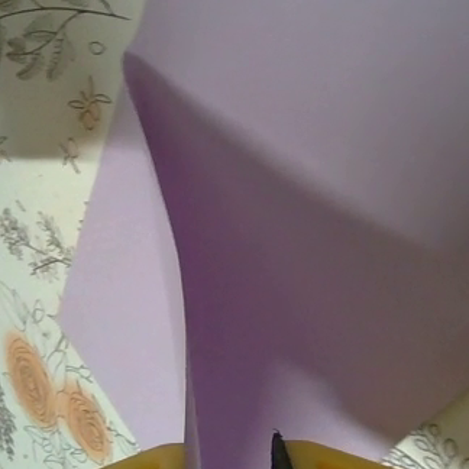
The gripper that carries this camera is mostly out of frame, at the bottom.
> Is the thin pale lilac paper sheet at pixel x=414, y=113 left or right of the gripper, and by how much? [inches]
right: 1 in
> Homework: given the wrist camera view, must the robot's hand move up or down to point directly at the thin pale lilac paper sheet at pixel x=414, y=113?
up
